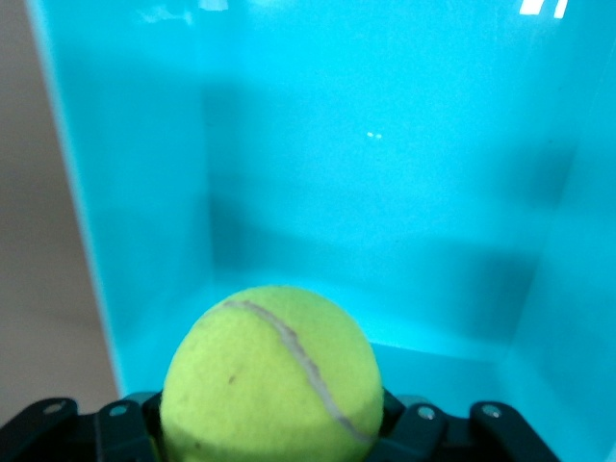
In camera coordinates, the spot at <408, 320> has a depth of 0.271m.
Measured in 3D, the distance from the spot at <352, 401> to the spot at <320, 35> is 0.185m.
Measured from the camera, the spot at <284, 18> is 0.202m away.
